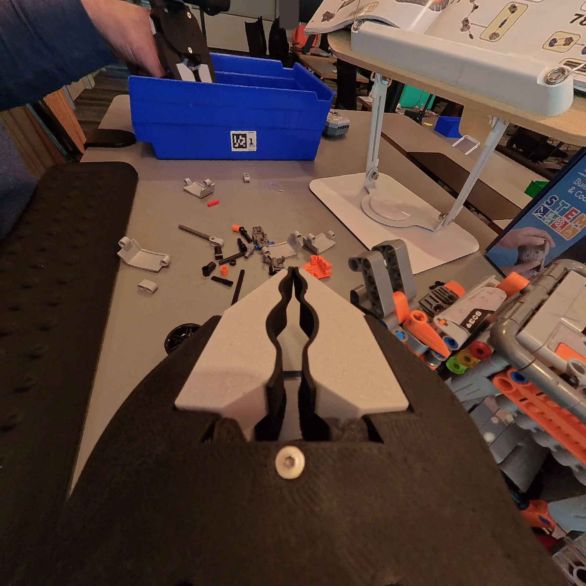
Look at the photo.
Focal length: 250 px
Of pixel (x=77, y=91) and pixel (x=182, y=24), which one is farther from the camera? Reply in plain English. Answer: Of pixel (x=182, y=24) and pixel (x=77, y=91), the camera is farther from pixel (x=77, y=91).
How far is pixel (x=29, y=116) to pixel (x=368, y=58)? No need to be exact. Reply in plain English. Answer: Going straight from pixel (x=29, y=116) to pixel (x=368, y=58) covers 63 cm.
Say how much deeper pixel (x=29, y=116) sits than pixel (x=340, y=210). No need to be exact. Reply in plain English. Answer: How much farther pixel (x=29, y=116) is than pixel (x=340, y=210) from the camera: 12 cm.
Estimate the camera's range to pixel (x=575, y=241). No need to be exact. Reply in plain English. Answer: From the viewpoint of this photo, pixel (x=575, y=241) is 24 cm away.
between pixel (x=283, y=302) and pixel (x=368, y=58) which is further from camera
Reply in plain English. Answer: Of the pair pixel (x=283, y=302) and pixel (x=368, y=58), the one farther out is pixel (x=368, y=58).
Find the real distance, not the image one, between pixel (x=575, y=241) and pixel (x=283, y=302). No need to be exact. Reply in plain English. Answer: The direct distance between pixel (x=575, y=241) and pixel (x=283, y=302) works out to 31 cm.
